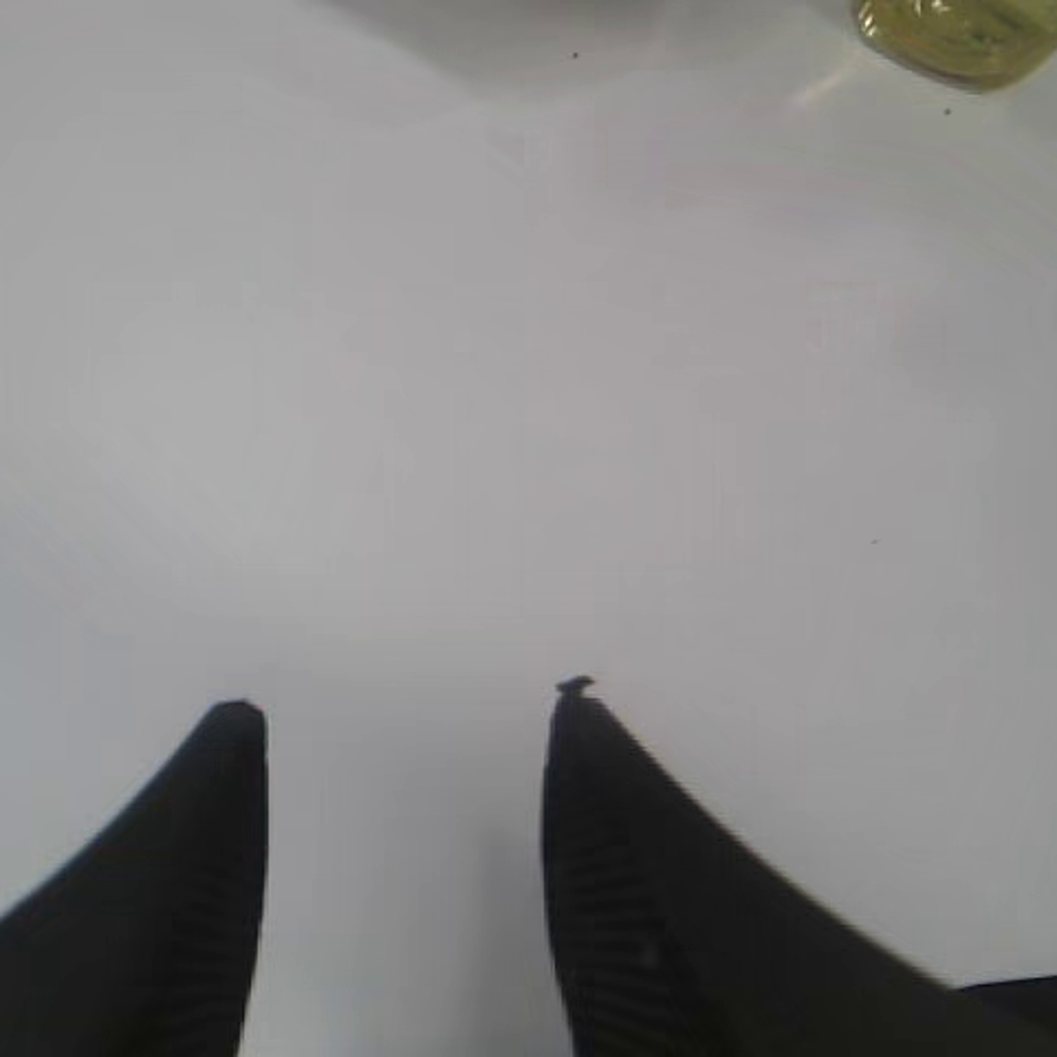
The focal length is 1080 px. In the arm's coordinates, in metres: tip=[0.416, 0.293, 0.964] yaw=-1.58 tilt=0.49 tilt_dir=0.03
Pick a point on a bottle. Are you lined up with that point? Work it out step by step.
Bottle: at (967, 42)
Where the gripper would land: (407, 681)
Error right in the picture ≈ 0.164 m
Error up in the picture ≈ 0.190 m
Picture right, in the arm's axes = (cos(yaw), sin(yaw)) = (cos(-1.58), sin(-1.58)) = (-0.009, -1.000)
Picture up, in the arm's axes = (-sin(yaw), cos(yaw)) = (1.000, -0.009)
Move = error right * picture right + error up * picture up = 0.164 * (-0.009, -1.000) + 0.190 * (1.000, -0.009) = (0.189, -0.166) m
New position = tip + move = (0.416, 0.293) + (0.189, -0.166) = (0.605, 0.127) m
Length of the move = sqrt(0.189^2 + (-0.166)^2) = 0.252 m
Lined up (within 0.02 m)? 0.252 >= 0.02, so no
